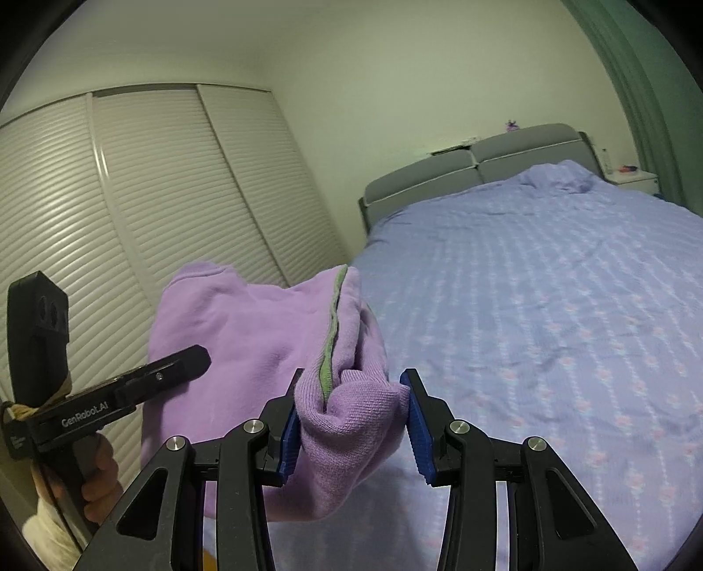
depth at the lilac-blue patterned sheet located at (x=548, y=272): 20 inches
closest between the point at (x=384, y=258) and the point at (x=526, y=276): the point at (x=526, y=276)
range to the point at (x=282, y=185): 77 inches
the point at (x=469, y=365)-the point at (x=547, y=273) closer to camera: the point at (x=469, y=365)
